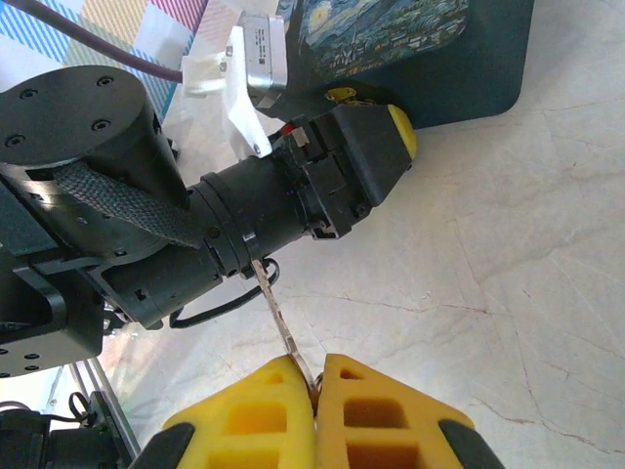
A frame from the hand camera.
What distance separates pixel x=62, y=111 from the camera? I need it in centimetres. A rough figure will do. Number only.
13
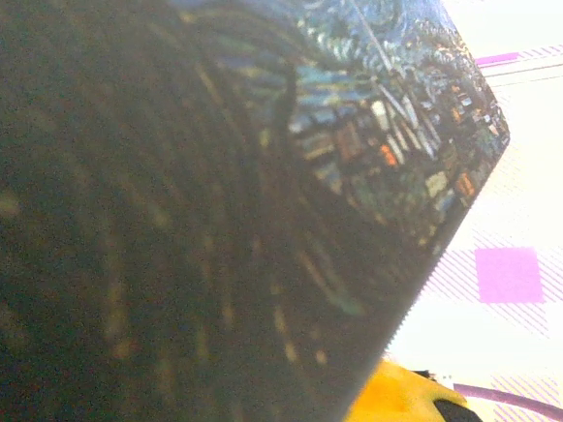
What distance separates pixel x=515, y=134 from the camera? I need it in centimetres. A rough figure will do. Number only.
64
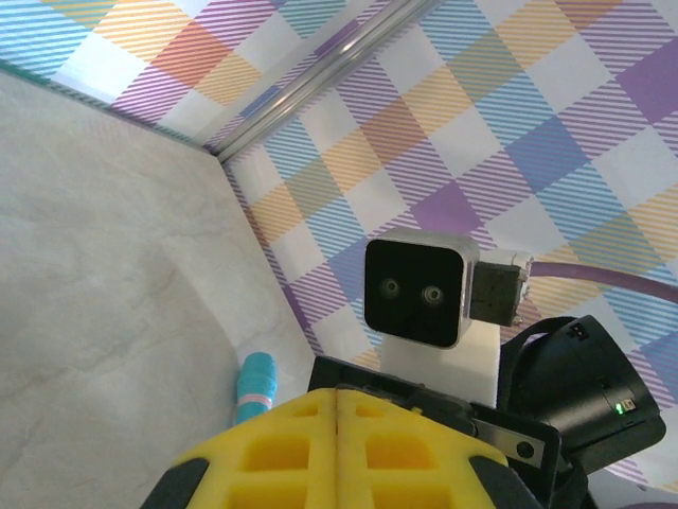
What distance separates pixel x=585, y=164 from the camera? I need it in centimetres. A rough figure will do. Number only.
61
